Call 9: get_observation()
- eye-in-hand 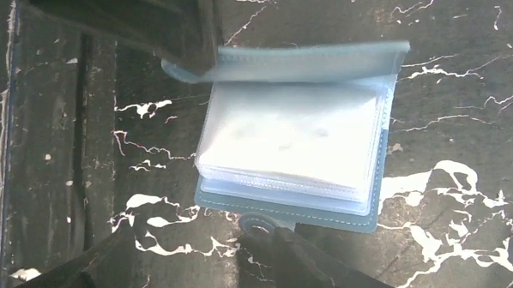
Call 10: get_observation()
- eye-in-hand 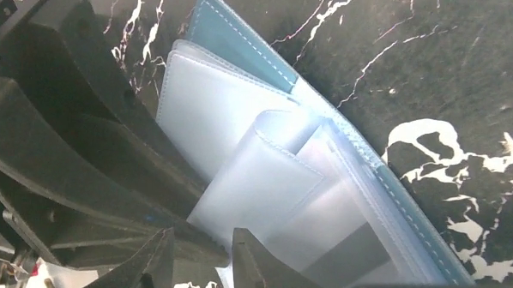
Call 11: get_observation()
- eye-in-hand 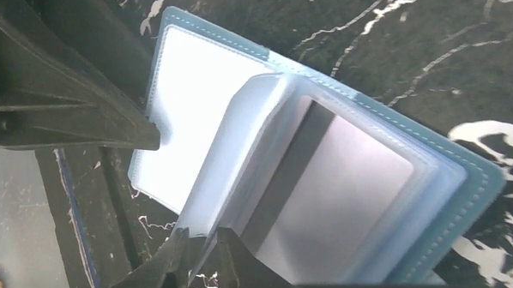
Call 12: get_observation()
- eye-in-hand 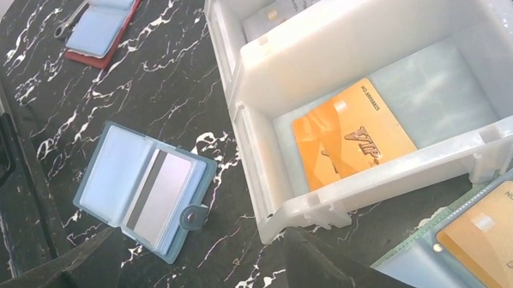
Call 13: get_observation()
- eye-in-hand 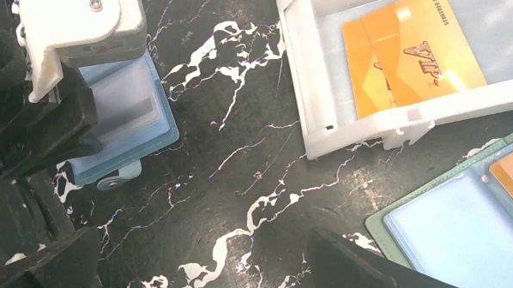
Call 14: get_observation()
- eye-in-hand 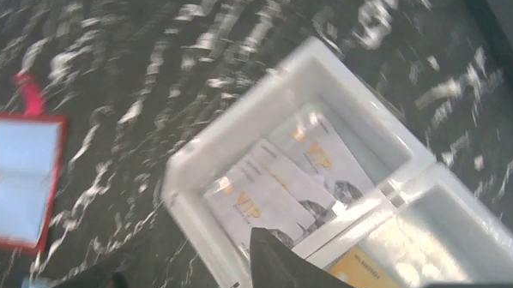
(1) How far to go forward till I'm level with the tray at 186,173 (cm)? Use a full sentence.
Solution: Only counting the approach direction, the tray at 186,173 is forward of the fingertip plane by 12.6 cm.
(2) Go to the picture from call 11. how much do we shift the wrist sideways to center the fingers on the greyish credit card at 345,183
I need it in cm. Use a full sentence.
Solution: Measured sideways from the fingers, the position of the greyish credit card at 345,183 is 5.8 cm to the right.
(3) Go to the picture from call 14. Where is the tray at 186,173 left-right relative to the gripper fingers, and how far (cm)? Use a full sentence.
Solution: Seen from the wrist camera, the tray at 186,173 is offset from the fingertips by 1.4 cm to the left.
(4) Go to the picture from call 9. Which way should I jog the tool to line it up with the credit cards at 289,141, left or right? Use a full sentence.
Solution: In the photo, the credit cards at 289,141 is found to the right of the gripper.
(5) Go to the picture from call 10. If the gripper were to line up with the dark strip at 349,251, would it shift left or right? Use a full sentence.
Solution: The dark strip at 349,251 lies to the gripper's right.
